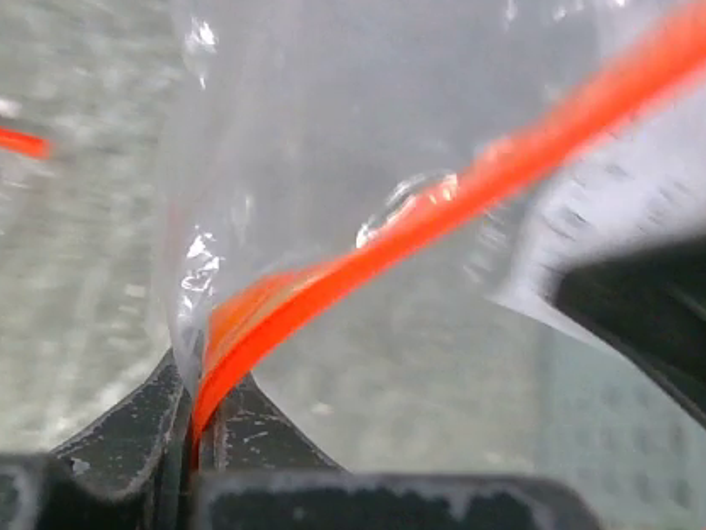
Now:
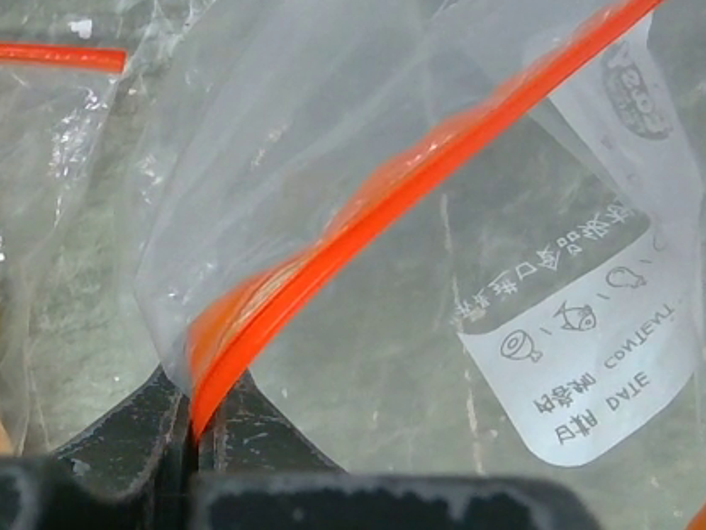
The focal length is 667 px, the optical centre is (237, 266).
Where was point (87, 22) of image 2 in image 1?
[9, 104]
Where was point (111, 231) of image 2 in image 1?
[3, 297]
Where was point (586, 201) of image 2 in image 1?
[414, 321]
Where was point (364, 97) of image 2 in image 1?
[247, 211]
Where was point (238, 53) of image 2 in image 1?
[143, 155]
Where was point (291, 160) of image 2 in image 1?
[179, 255]
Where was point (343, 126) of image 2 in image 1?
[227, 232]
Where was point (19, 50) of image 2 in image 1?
out of view
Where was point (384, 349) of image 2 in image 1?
hidden
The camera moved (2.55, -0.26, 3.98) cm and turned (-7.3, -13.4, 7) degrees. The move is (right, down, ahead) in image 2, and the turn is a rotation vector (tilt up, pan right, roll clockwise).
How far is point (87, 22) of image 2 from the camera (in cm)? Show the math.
Same point in image 1: (9, 104)
Lens distortion: small
With the camera's turn undone = (9, 104) rotated by (7.3, 13.4, -7) degrees = (145, 42)
Parallax in x = 145 − 87 = 58 px
Pixels from centre = 145 − 237 = -92 px
Depth = (focal length × move right − pixels from centre × move ahead) ÷ parallax = (667 × 2.55 − (-92) × 3.98) ÷ 58 = (1700.85 − (-366.16)) ÷ 58 = 2067.01 ÷ 58 = 35.6 cm
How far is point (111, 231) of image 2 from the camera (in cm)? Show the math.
Same point in image 1: (3, 297)
Lens distortion: small
With the camera's turn undone = (3, 297) rotated by (7.3, 13.4, -7) degrees = (168, 230)
Parallax in x = 168 − 111 = 57 px
Pixels from centre = 168 − 237 = -69 px
Depth = (focal length × move right − pixels from centre × move ahead) ÷ parallax = (667 × 2.55 − (-69) × 3.98) ÷ 57 = (1700.85 − (-274.62)) ÷ 57 = 1975.47 ÷ 57 = 34.7 cm
